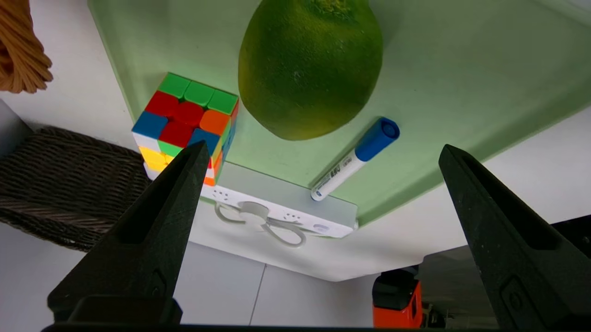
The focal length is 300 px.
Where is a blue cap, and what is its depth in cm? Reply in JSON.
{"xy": [382, 134], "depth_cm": 20.8}
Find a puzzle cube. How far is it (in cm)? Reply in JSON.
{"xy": [189, 113], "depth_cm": 20.9}
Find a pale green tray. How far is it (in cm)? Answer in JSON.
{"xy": [485, 76], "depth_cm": 16.5}
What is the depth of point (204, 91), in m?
0.22
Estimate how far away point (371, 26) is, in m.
0.12
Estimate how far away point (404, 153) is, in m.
0.24
